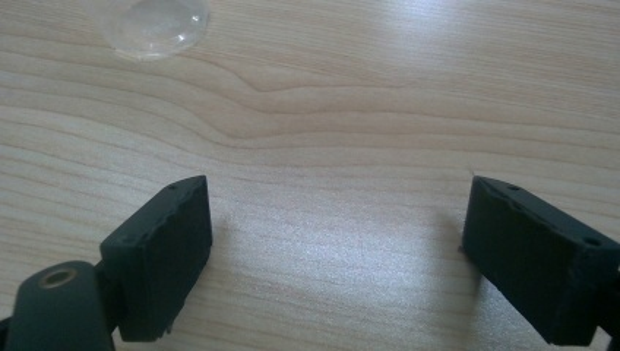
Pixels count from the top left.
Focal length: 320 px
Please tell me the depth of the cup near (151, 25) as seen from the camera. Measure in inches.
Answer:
about 6.0 inches
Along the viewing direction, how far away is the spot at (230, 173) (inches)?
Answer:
about 4.5 inches
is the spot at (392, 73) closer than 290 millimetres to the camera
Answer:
yep
